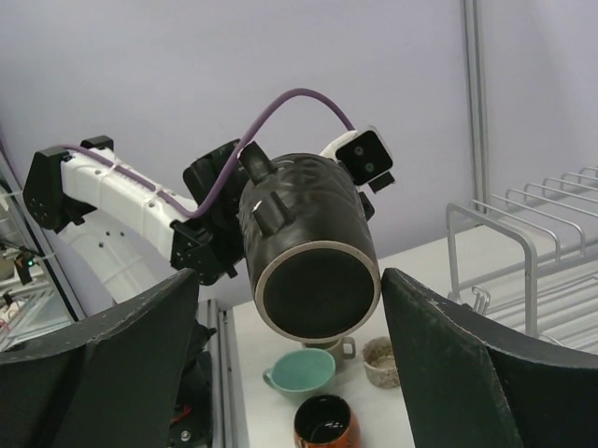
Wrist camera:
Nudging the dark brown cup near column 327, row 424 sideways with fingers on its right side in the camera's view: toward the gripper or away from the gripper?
toward the gripper
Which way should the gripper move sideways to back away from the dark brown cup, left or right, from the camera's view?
left
